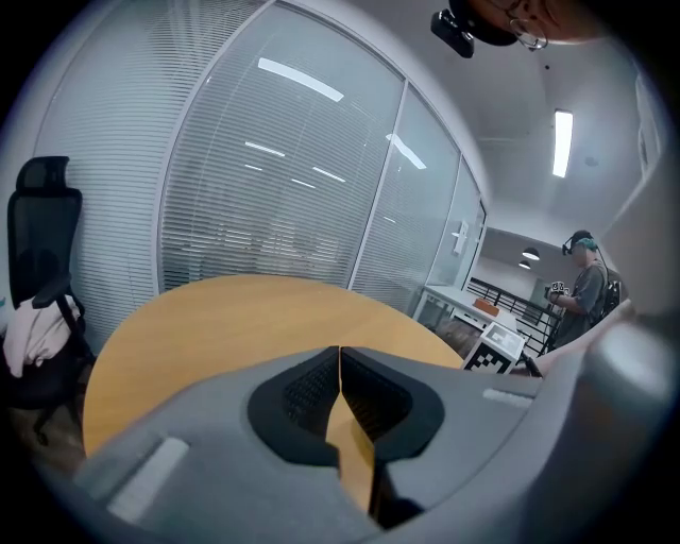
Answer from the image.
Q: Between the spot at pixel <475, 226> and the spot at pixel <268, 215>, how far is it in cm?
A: Straight line: 325.8 cm.
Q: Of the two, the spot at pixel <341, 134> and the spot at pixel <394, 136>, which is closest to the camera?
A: The closer one is the spot at pixel <341, 134>.
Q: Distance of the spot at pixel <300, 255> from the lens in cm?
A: 85.8 cm or so.
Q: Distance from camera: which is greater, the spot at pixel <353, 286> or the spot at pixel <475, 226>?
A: The spot at pixel <475, 226>, I'd say.
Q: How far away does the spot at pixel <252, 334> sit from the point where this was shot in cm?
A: Estimated at 34.8 cm.
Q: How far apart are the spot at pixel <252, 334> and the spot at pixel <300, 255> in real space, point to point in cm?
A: Best guess: 56.1 cm.
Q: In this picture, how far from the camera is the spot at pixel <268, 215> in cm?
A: Maybe 70.5 cm.
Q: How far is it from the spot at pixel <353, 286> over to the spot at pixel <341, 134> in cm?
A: My estimate is 95.6 cm.
